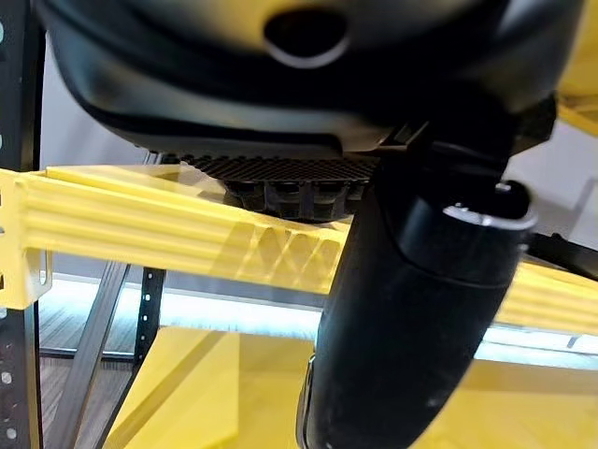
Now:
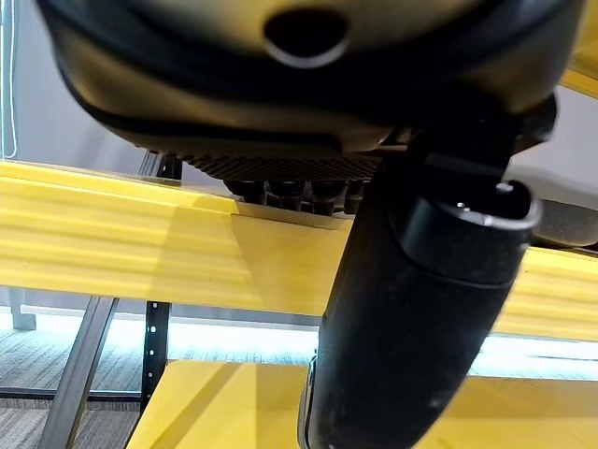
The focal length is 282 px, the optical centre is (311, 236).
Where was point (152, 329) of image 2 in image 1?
[147, 298]
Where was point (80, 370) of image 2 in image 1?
[98, 325]
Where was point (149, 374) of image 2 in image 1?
[142, 337]
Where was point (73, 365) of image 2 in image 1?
[91, 321]
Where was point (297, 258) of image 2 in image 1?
[284, 252]
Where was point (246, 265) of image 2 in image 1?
[254, 254]
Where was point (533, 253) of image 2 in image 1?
hidden
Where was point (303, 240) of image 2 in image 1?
[288, 242]
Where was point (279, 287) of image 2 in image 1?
[273, 268]
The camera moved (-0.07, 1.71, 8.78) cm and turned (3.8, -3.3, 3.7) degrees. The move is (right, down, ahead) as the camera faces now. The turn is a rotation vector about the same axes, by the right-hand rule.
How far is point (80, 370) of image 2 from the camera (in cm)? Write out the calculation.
In image 1: (98, 325)
Lens distortion: small
Corrected for the turn = (98, 325) rotated by (-3.8, 3.3, -3.7) degrees = (124, 355)
Disparity in x = 124 − 80 = 44 px
Pixels from centre = 124 − 311 = -187 px
Depth = (focal length × move right − pixels from centre × move ahead) / disparity = (282 × (-0.07) − (-187) × 8.78) / 44 = (-19.74 − (-1641.86)) / 44 = 1622.12 / 44 = 36.9 cm
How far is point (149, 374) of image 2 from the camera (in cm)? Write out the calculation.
In image 1: (142, 337)
Lens distortion: small
Corrected for the turn = (142, 337) rotated by (-3.8, 3.3, -3.7) degrees = (166, 365)
Disparity in x = 166 − 149 = 17 px
Pixels from centre = 166 − 311 = -145 px
Depth = (focal length × move right − pixels from centre × move ahead) / disparity = (282 × (-0.07) − (-145) × 8.78) / 17 = (-19.74 − (-1273.1)) / 17 = 1253.36 / 17 = 73.7 cm
